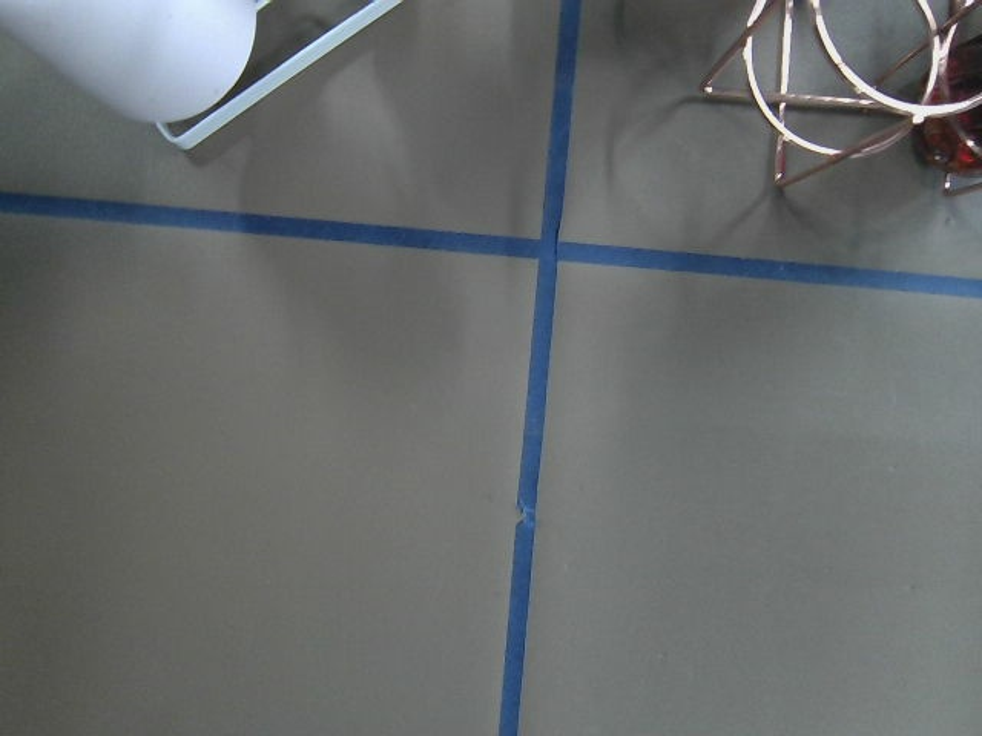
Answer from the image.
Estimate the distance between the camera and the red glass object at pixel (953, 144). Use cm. 35.6 cm
